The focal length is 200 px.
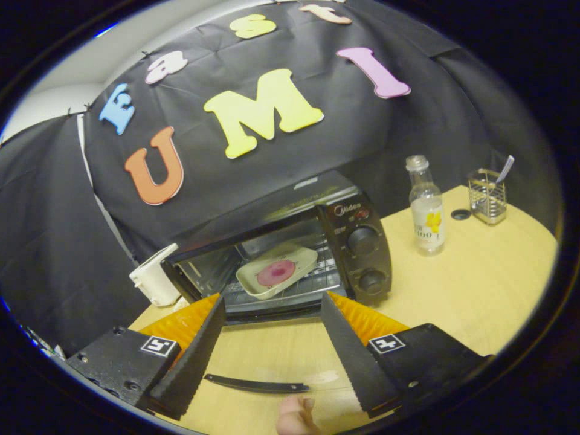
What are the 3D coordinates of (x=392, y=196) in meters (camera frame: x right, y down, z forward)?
(0.334, -0.077, 0.568)

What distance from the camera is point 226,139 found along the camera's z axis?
57.7cm

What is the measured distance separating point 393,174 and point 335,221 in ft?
1.51

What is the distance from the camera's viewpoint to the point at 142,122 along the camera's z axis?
1.769 feet

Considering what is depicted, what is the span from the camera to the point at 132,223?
2.202 ft

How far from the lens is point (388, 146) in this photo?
0.52 m

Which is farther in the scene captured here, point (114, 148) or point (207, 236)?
point (114, 148)

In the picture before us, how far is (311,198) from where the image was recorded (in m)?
0.25

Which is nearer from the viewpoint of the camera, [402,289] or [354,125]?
[402,289]

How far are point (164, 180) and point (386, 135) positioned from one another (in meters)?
0.80

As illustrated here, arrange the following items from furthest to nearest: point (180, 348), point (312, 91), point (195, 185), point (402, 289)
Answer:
point (195, 185) > point (312, 91) > point (402, 289) > point (180, 348)

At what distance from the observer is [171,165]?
59.8 cm

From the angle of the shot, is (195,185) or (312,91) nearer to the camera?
(312,91)

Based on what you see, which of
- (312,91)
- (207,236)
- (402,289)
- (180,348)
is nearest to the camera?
(180,348)

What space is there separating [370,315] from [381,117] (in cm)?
63.0

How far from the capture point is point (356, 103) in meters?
0.49

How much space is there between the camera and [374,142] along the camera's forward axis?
525mm

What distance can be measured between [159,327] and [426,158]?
2.469 ft

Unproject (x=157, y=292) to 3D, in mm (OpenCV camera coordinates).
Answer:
(-392, 257, 448)

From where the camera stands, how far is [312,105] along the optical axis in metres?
0.52

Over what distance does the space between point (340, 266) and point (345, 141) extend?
458mm

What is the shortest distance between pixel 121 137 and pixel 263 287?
35.89 inches

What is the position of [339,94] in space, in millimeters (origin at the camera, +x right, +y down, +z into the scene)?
(169, -441, 489)
